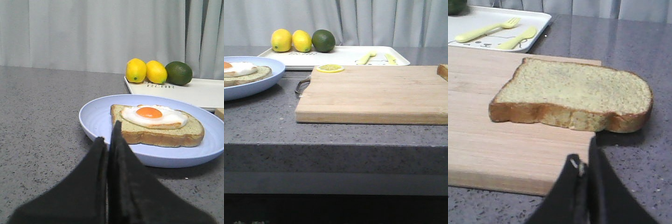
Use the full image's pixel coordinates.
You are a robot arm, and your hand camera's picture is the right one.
### How far to the side of the end effector does the bread @ (576,95) lie?
left 0.9 cm

### Report the depth value at the bread @ (576,95).
[1] 15.9 cm
[2] 50.7 cm
[3] 28.4 cm
3

